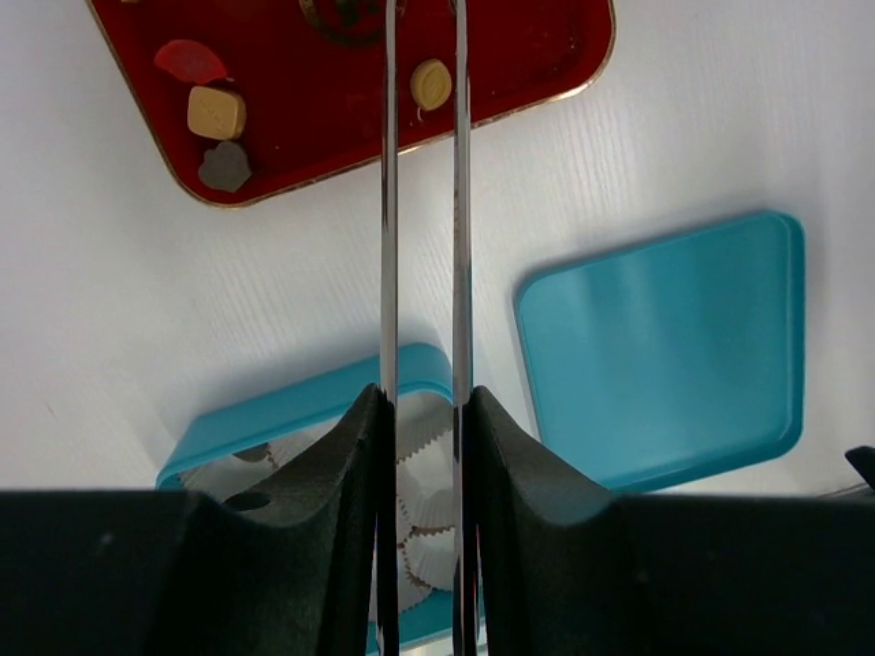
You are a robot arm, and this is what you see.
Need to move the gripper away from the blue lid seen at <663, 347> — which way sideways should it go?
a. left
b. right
a
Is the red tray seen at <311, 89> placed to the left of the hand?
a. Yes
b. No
a
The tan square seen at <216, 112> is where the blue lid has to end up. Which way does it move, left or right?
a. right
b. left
b
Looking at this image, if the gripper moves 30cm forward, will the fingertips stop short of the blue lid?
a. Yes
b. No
b
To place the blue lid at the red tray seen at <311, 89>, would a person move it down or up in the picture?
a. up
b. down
a
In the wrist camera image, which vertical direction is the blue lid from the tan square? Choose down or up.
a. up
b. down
b
